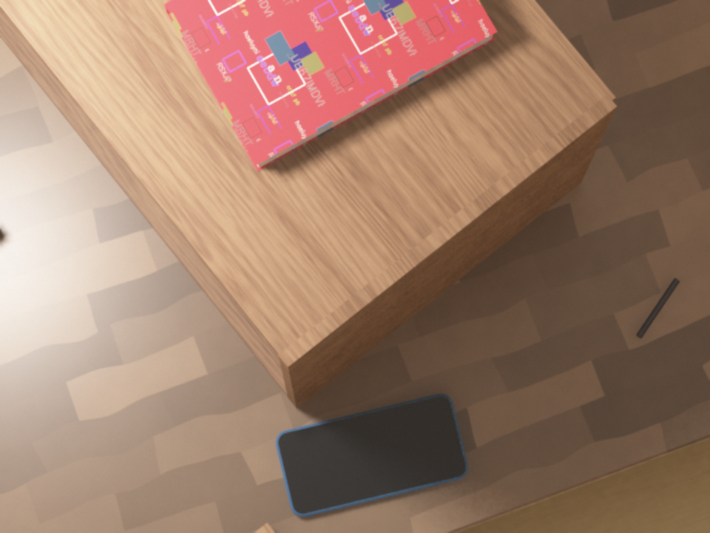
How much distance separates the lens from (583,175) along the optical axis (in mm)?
2087

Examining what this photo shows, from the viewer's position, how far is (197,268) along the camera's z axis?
2100mm

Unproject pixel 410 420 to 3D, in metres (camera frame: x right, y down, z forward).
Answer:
(0.044, 0.123, 2.084)

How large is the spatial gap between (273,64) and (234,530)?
0.437 metres

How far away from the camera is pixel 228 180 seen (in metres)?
1.832

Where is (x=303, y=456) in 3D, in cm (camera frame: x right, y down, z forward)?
(-4.1, 15.1, 207.9)

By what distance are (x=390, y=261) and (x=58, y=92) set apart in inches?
16.66

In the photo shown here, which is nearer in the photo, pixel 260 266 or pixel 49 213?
pixel 260 266

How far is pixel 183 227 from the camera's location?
5.992 ft

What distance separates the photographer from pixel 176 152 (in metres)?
1.835

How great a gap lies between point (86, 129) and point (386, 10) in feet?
1.257

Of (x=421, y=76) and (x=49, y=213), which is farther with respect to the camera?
(x=49, y=213)

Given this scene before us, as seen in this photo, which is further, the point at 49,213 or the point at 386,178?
the point at 49,213

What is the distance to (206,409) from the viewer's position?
2.093 m

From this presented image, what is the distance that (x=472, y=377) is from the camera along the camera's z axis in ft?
6.881

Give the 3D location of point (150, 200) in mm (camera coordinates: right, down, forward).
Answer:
(-165, -54, 2108)

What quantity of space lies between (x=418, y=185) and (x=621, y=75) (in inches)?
14.36

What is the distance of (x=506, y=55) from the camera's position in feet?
6.056

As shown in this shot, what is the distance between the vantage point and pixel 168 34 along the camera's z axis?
6.062 feet

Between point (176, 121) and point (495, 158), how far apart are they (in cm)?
22.7

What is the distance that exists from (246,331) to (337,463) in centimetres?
12.9
